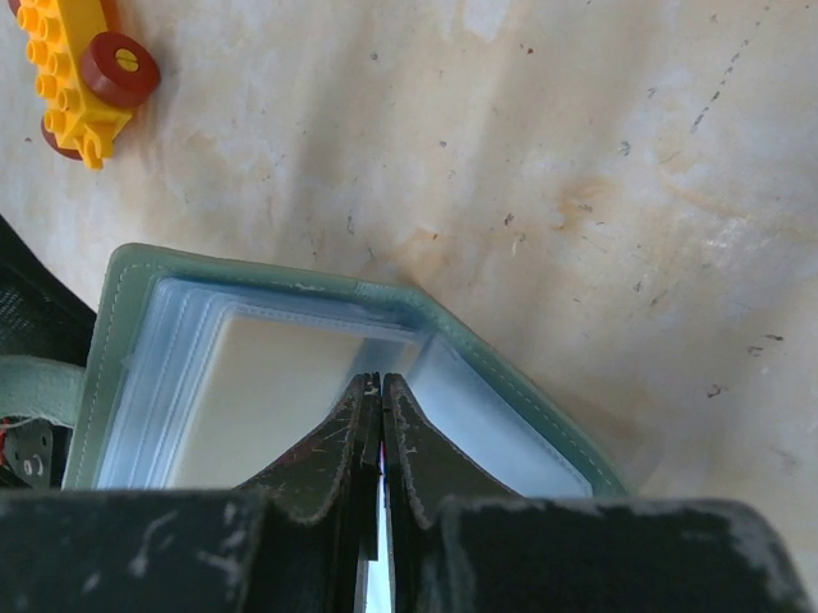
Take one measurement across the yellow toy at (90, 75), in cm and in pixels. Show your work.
True span ≈ 5.1 cm
Endpoints: (36, 89), (154, 60)
Apparent span = √((154 − 36)² + (89 − 60)²) = 122 px
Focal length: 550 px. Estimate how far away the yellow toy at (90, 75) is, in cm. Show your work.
Depth = focal length × true span ÷ apparent span = 550 × 5.1 ÷ 122 = 23.0 cm
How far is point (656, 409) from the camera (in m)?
0.123
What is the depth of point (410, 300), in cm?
15.3
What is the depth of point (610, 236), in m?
0.125
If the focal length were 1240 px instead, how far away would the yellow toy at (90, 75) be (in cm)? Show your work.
Depth = focal length × true span ÷ apparent span = 1240 × 5.1 ÷ 122 = 51.8 cm
